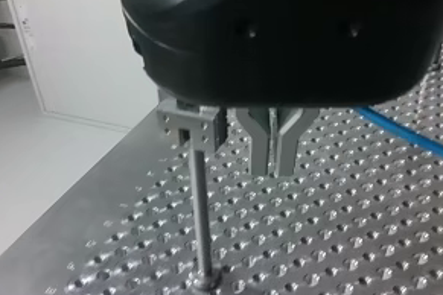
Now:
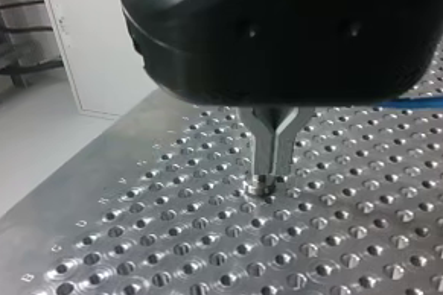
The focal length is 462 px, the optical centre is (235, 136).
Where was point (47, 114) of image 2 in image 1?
[9, 115]
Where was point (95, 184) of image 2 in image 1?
[44, 275]
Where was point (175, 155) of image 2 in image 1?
[126, 240]
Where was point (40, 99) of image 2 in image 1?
[1, 98]
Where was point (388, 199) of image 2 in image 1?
out of view
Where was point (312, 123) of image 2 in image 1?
[262, 205]
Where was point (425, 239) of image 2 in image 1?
out of view
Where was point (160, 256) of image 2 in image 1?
out of view
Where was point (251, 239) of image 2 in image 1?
out of view
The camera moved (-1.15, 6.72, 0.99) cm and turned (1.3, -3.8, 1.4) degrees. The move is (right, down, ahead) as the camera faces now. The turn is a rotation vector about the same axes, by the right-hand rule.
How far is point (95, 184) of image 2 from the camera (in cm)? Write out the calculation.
Match in image 1: (44, 275)
Lens distortion: small
With the camera's turn undone = (44, 275) rotated by (-1.3, 3.8, -1.4) degrees = (81, 287)
Parallax in y = 287 - 184 = 103 px
Pixels from centre = 287 - 136 = 151 px
Depth = (focal length * move down - pixels from centre * move ahead) / parallax = (462 * 6.72 - 151 * 0.99) / 103 = (3104.64 - 149.49) / 103 = 2955.15 / 103 = 28.7 cm
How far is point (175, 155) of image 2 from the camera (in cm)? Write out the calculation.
Match in image 1: (126, 240)
Lens distortion: small
With the camera's turn undone = (126, 240) rotated by (-1.3, 3.8, -1.4) degrees = (160, 252)
Parallax in y = 252 - 155 = 97 px
Pixels from centre = 252 - 136 = 116 px
Depth = (focal length * move down - pixels from centre * move ahead) / parallax = (462 * 6.72 - 116 * 0.99) / 97 = (3104.64 - 114.84) / 97 = 2989.8 / 97 = 30.8 cm
